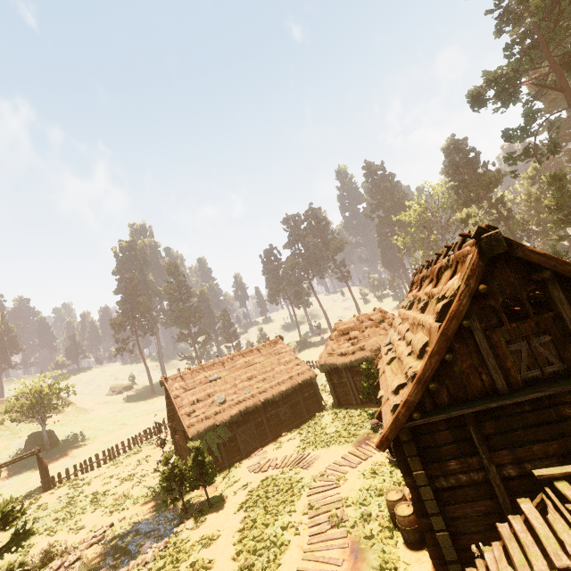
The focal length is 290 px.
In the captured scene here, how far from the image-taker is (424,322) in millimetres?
9508

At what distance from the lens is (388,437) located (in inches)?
313

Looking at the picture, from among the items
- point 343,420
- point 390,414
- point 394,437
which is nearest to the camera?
point 394,437

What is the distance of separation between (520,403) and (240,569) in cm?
1029

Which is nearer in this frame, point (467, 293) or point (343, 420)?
point (467, 293)

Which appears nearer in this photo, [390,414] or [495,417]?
[495,417]

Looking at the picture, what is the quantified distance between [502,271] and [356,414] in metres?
15.7

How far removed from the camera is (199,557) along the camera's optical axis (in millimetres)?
11383

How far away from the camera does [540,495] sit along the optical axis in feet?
20.7

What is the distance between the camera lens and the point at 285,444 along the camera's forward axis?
20.9 metres

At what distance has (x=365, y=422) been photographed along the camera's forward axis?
1852 centimetres

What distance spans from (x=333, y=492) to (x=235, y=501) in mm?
6397

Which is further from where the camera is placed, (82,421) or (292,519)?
(82,421)

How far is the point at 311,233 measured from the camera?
261 ft

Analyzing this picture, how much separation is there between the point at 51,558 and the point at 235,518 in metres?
13.5

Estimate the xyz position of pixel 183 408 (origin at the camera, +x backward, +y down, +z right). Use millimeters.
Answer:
(-22672, 9742, -8112)

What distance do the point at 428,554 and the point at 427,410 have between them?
4.02m

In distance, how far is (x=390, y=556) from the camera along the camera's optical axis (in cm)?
834

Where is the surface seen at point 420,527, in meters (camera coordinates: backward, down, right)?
(-7.79, 6.61, 3.69)

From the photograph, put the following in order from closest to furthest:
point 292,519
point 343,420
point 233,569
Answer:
point 233,569 < point 292,519 < point 343,420

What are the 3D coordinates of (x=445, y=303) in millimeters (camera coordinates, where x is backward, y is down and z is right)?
(-8352, 535, 4685)

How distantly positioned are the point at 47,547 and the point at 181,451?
957cm

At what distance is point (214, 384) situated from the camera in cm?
2486
